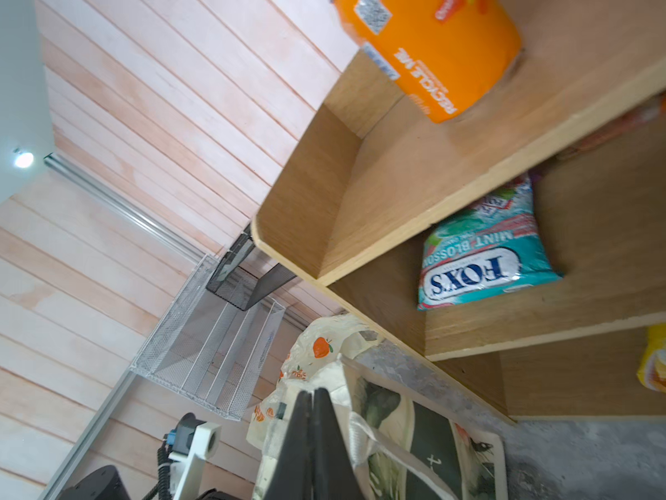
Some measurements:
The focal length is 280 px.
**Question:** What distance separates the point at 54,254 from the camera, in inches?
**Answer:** Along the camera's viewing axis, the point at 54,254 is 27.3 in out.

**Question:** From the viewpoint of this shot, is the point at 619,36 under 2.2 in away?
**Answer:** No.

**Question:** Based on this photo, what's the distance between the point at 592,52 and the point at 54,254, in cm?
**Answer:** Between the point at 592,52 and the point at 54,254, the distance is 104.0 cm.

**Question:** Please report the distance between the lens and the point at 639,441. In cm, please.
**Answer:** Relative to the camera, the point at 639,441 sits at a depth of 29.5 cm.

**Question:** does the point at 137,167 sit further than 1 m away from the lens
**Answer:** No.

